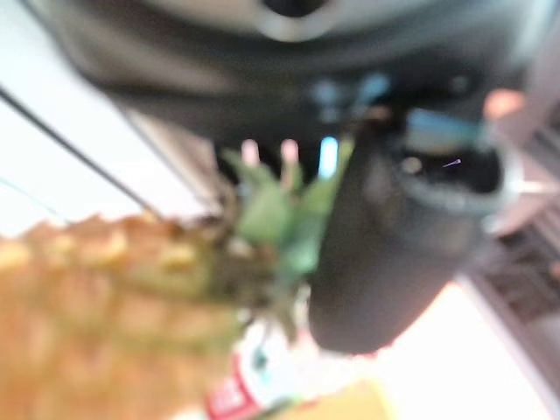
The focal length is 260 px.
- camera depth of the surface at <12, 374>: 78 mm
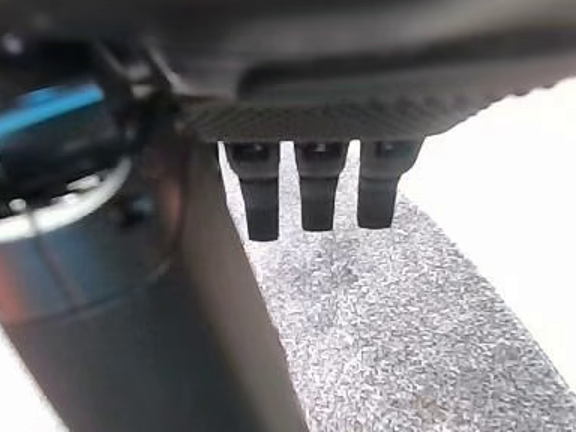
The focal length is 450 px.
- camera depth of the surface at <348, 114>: 69 mm
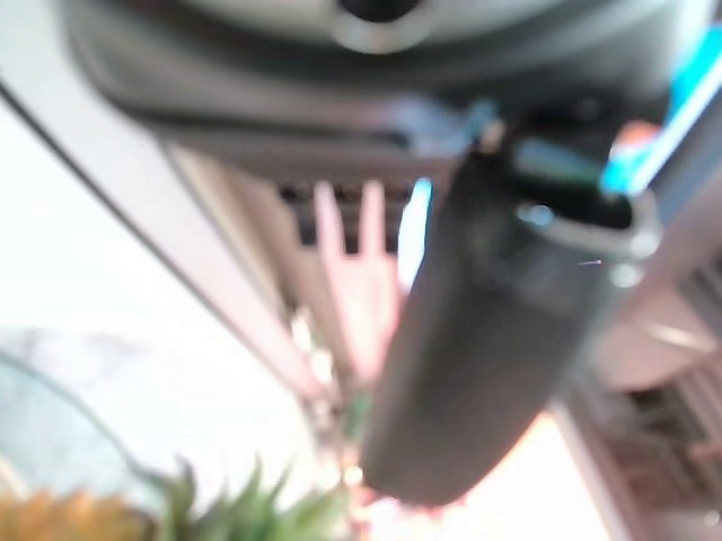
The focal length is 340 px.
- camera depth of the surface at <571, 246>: 42 mm
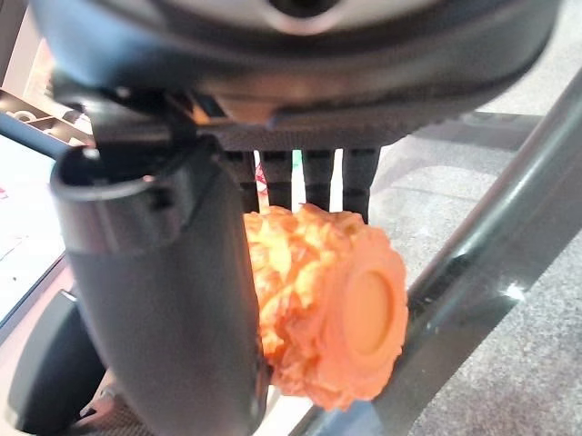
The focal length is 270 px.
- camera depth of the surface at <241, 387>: 61 mm
